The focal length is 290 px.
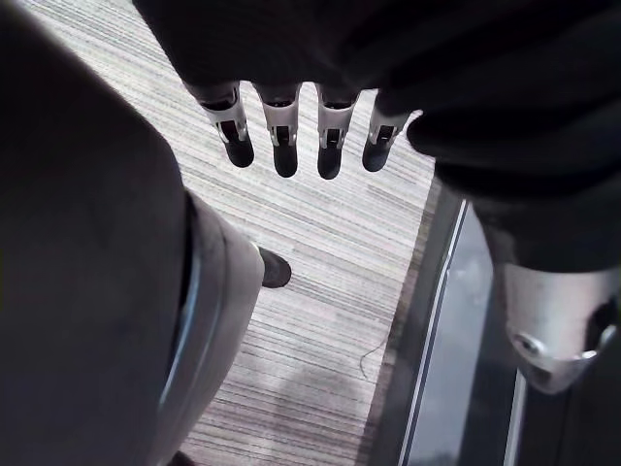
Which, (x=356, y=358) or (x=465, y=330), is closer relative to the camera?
(x=465, y=330)

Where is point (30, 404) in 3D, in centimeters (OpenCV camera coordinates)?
(-6.4, 3.6, 6.4)

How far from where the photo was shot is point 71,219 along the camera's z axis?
7.4 centimetres

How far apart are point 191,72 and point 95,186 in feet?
0.13

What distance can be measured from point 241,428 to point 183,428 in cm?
44.8

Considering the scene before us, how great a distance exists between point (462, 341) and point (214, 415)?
42.3cm

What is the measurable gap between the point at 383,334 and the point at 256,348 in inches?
9.72

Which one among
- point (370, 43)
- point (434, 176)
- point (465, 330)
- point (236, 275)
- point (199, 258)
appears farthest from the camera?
point (434, 176)

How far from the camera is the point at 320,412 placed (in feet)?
1.75

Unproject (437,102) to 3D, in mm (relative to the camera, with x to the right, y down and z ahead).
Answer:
(24, -29, 61)

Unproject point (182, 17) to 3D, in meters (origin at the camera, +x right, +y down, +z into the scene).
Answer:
(-0.030, -0.049, 0.064)

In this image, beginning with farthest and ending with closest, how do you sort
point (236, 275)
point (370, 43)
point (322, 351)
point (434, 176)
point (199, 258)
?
point (434, 176) → point (322, 351) → point (236, 275) → point (199, 258) → point (370, 43)

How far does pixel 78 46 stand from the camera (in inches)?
19.50

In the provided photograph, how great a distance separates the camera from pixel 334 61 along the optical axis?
0.07m

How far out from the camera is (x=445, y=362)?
473 millimetres

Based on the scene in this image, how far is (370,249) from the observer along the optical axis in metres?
0.60

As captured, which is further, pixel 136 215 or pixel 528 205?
pixel 136 215

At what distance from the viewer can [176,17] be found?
6.5 centimetres

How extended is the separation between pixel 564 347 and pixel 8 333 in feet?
0.46

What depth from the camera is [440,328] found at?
0.48 metres

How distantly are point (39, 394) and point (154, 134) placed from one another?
0.265ft

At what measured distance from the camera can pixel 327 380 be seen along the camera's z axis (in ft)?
1.78

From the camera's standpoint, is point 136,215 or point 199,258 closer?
point 136,215
